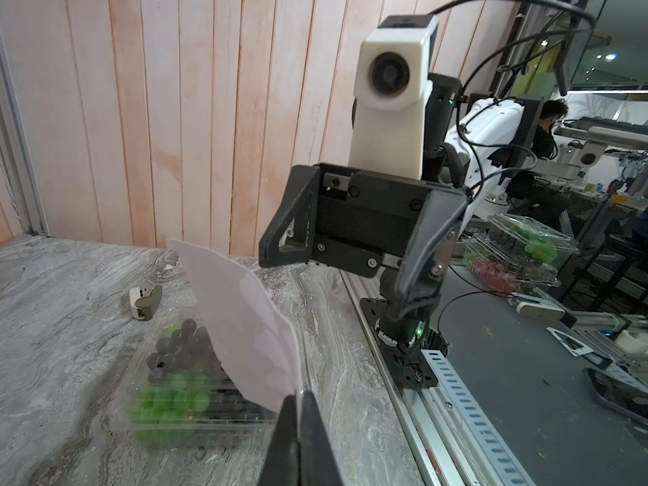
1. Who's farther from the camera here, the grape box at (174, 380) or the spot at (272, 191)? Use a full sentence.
Of the grape box at (174, 380) and the spot at (272, 191), the camera is farther from the spot at (272, 191).
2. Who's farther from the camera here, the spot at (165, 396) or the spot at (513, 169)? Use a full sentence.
Of the spot at (165, 396) and the spot at (513, 169), the camera is farther from the spot at (513, 169).
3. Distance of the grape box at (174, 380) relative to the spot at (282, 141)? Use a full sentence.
Taking depth into account, the spot at (282, 141) and the grape box at (174, 380) are 51 cm apart.
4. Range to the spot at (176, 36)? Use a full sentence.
The z-distance from the camera to the spot at (176, 36) is 53 cm.
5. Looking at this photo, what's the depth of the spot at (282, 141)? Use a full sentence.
The depth at the spot at (282, 141) is 64 cm.
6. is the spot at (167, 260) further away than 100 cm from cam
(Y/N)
N.
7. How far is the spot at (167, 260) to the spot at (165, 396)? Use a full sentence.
The spot at (167, 260) and the spot at (165, 396) are 36 cm apart.
